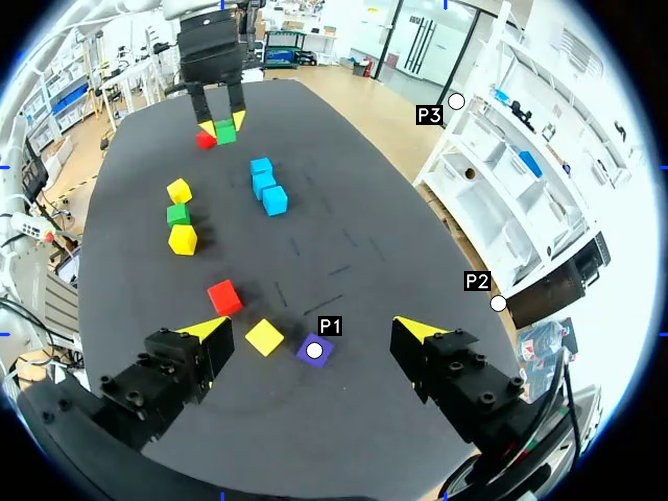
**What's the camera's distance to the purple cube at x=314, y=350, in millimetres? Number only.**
213

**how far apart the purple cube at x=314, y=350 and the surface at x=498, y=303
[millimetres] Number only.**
1624

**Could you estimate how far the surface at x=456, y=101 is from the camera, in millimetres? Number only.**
2455

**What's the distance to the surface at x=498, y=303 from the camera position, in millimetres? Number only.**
1160

